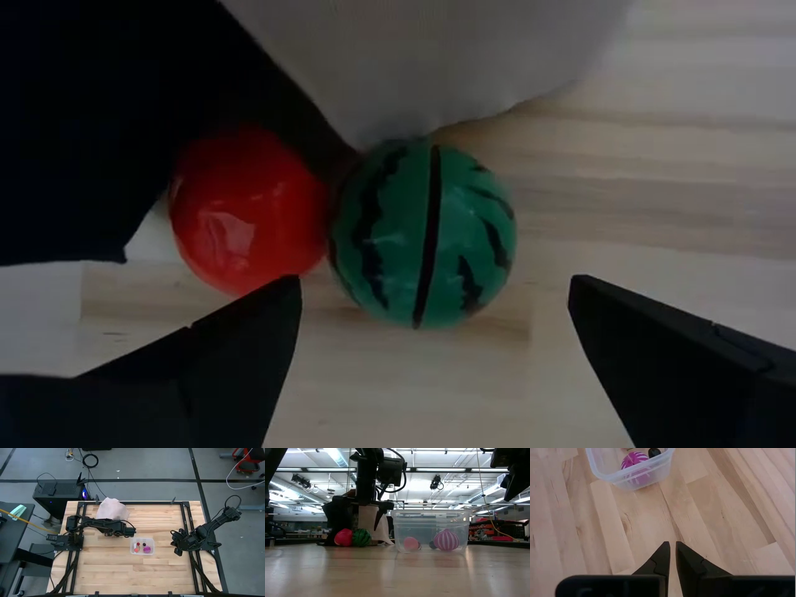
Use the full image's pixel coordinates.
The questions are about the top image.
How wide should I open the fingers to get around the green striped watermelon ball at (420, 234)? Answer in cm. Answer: 5.3cm.
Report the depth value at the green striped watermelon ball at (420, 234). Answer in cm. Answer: 10.5cm.
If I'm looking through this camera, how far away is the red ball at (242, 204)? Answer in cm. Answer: 11.4cm.
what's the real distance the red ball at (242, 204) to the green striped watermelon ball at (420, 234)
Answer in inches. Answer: 2.0in.
